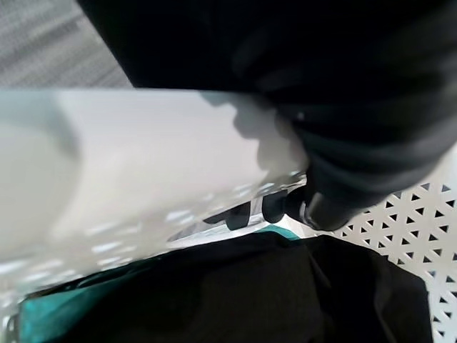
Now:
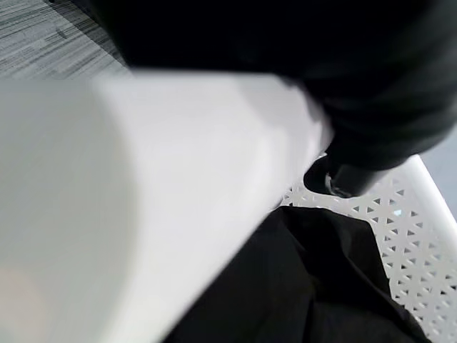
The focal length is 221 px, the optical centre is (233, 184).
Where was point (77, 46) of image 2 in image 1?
out of view
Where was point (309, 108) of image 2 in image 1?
moved
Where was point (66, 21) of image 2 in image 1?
out of view
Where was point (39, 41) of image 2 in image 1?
out of view
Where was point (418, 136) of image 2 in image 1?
on the gripper
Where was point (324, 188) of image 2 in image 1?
on the gripper
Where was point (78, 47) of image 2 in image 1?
out of view
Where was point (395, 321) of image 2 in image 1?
on the gripper
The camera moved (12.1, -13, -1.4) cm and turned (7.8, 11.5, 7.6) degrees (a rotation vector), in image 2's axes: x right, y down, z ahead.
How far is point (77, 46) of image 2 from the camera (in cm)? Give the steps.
Match in image 1: out of view, so can't triangulate
Estimated depth ~ 90.6 cm
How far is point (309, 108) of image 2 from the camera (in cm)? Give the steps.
Match in image 1: it moved, so can't triangulate
Estimated depth ~ 6.5 cm
